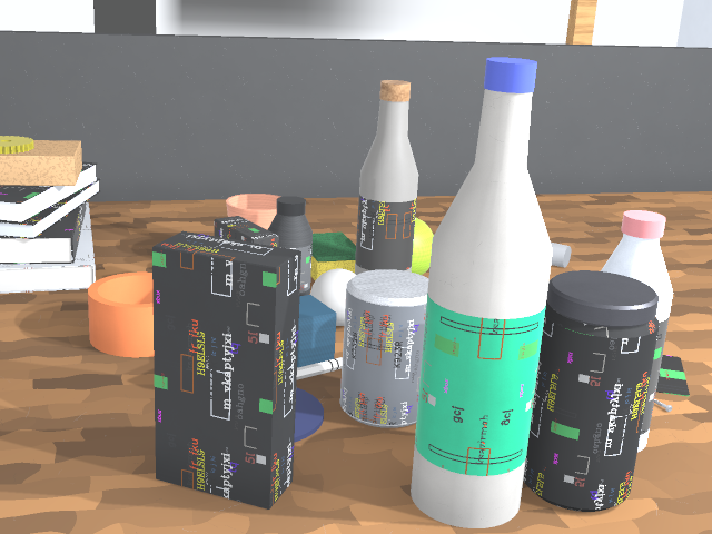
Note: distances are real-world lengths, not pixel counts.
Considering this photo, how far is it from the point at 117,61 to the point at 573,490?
883 millimetres

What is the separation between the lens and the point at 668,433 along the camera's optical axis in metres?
0.776

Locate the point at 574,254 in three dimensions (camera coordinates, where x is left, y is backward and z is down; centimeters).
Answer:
(-27.7, -121.4, -1.6)

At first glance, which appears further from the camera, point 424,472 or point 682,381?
point 682,381

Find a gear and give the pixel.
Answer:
(6,145)

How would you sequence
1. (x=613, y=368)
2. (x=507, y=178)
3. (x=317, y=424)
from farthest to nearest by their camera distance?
1. (x=317, y=424)
2. (x=613, y=368)
3. (x=507, y=178)

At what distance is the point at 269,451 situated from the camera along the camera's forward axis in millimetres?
624

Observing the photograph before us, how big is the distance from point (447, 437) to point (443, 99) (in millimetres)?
865

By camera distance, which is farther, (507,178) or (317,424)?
(317,424)

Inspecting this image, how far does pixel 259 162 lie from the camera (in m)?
1.363

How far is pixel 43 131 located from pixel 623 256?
0.855 m

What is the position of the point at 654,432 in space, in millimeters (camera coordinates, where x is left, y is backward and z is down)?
(-241, -776, 134)

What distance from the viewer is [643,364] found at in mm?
627

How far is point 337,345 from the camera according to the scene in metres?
0.903

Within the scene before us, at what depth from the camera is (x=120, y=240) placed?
116.4cm

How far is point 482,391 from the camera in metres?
0.600

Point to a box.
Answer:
[225,365]

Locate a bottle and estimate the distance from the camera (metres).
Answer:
[484, 320], 0.585 metres

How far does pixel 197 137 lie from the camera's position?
4.357 ft

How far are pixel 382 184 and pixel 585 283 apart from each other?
0.348 meters
